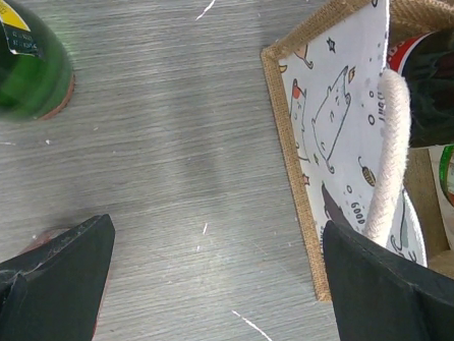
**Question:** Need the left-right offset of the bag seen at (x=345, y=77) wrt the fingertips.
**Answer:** right: 6.9 cm

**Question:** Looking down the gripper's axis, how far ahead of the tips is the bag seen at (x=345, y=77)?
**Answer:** about 10.2 cm

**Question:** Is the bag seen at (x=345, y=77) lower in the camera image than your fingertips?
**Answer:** no

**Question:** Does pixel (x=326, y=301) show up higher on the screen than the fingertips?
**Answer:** no

